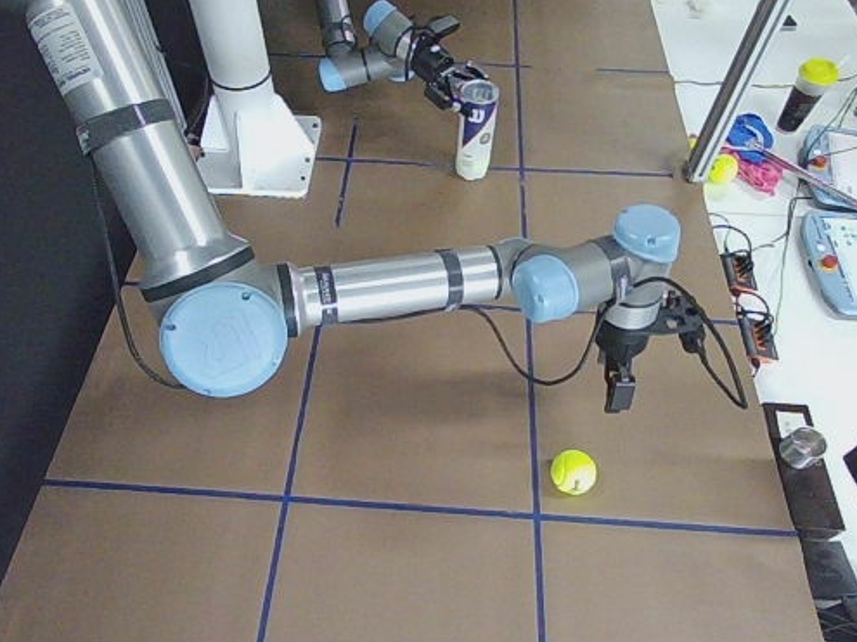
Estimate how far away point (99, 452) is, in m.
1.064
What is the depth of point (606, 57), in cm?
171.6
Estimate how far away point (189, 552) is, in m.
0.974
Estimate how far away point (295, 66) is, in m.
1.695
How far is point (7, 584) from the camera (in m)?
0.950
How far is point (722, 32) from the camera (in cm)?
197.2
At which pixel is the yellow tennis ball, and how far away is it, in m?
(573, 471), 0.986 m
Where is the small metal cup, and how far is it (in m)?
(804, 447), 1.082 m
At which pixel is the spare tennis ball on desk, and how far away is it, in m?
(722, 168), 1.545 m
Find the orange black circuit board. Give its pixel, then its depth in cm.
(738, 265), 138.0 cm
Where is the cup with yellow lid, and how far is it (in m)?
(814, 75), 1.562 m
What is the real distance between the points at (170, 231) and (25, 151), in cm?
62.0
